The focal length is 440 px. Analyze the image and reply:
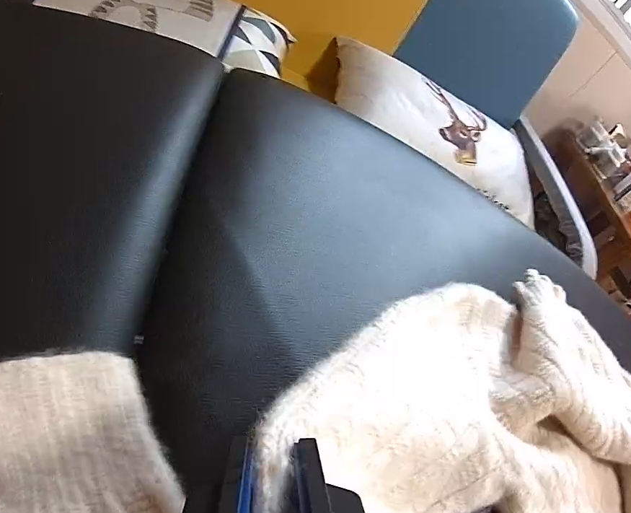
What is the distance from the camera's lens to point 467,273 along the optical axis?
0.389m

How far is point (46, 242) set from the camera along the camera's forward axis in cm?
21.4

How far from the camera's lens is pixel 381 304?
0.300 metres

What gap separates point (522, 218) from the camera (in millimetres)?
879

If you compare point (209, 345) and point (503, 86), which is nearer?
point (209, 345)

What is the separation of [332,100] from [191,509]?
0.897 metres

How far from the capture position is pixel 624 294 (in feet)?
3.792

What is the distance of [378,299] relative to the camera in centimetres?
30.0

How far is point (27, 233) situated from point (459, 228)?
1.219 feet

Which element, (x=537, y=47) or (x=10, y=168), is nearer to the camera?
(x=10, y=168)

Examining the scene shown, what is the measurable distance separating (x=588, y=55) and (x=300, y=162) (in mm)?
1319

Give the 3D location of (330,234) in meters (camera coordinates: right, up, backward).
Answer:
(0.011, 0.016, -0.313)

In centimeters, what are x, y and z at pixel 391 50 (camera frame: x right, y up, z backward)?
(17.2, 45.8, -89.3)

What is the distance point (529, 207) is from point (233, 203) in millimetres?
814

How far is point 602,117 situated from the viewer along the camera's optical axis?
1266mm

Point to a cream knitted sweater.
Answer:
[452, 418]

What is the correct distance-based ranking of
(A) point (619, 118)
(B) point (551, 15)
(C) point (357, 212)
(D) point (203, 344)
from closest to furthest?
(D) point (203, 344)
(C) point (357, 212)
(B) point (551, 15)
(A) point (619, 118)

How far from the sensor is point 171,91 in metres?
0.347
